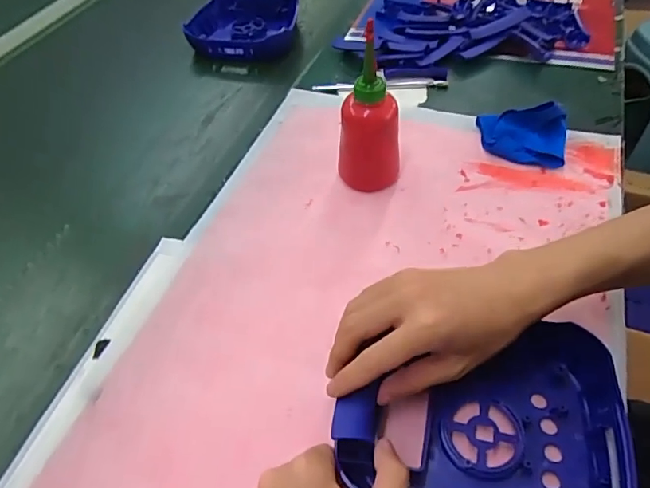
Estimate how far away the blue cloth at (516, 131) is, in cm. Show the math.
Endpoints: (475, 124), (567, 124)
Real size ≈ 10.1 cm
Apparent size = 567 − 475 = 92 px
Focal length ≈ 480 px
Distance from the camera = focal length × real size ÷ apparent size = 480 × 10.1 ÷ 92 = 52.7 cm
